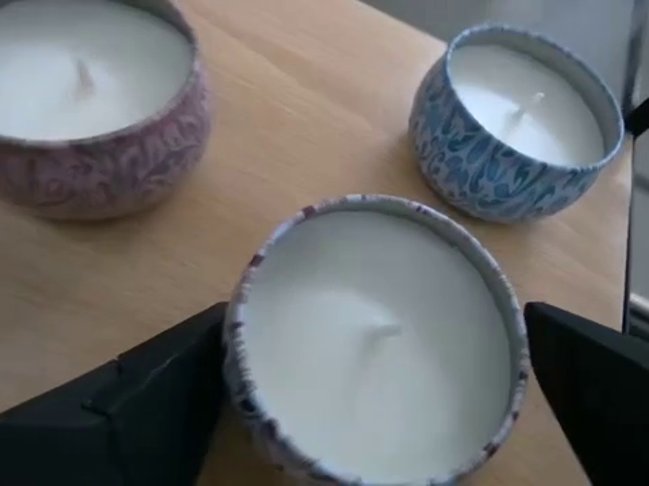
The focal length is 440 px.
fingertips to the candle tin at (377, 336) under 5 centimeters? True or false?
true
